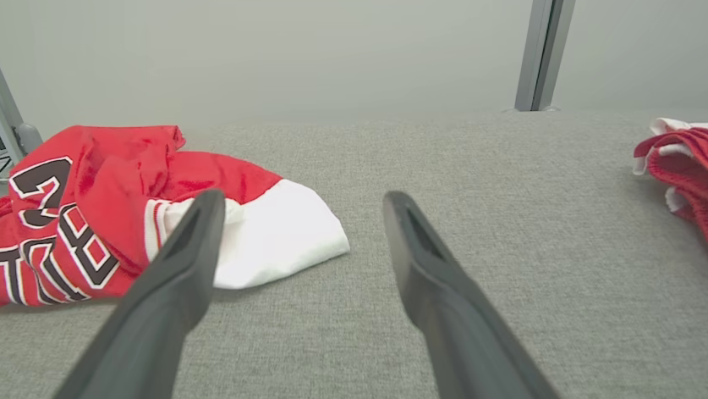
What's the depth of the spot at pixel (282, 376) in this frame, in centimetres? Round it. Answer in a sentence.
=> The spot at pixel (282, 376) lies at roughly 20 centimetres from the camera.
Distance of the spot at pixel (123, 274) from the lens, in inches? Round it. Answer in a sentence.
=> In this image, the depth of the spot at pixel (123, 274) is roughly 9 inches.
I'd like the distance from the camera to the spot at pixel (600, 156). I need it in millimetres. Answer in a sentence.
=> The range from the camera to the spot at pixel (600, 156) is 345 millimetres.
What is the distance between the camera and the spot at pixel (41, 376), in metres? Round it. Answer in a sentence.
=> The spot at pixel (41, 376) has a depth from the camera of 0.20 metres.
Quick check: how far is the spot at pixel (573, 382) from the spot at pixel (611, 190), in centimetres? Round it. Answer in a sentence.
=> The direct distance between the spot at pixel (573, 382) and the spot at pixel (611, 190) works out to 16 centimetres.
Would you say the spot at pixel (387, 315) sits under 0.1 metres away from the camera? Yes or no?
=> no
